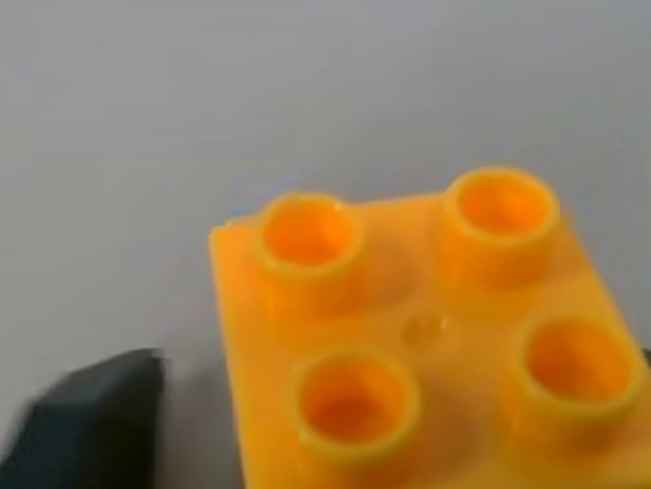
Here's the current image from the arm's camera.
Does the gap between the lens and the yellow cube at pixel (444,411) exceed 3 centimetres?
yes
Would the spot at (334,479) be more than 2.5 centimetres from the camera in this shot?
yes
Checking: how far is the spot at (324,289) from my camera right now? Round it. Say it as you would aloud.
seven centimetres
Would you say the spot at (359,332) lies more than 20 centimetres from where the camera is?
no
